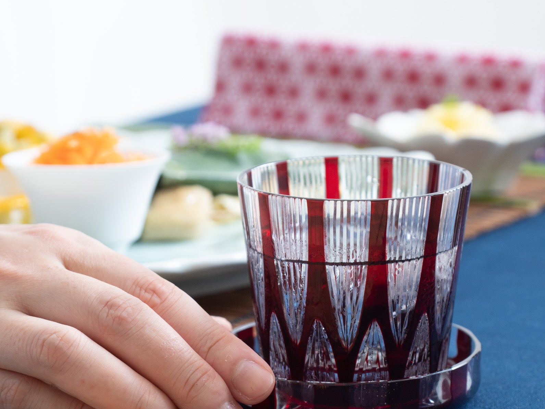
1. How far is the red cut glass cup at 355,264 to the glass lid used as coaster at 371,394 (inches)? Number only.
1.7
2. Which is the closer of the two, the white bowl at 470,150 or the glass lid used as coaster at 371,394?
glass lid used as coaster
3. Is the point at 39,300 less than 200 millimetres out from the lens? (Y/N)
N
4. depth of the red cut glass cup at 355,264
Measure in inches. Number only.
17.1
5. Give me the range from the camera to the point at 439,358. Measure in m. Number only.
0.451
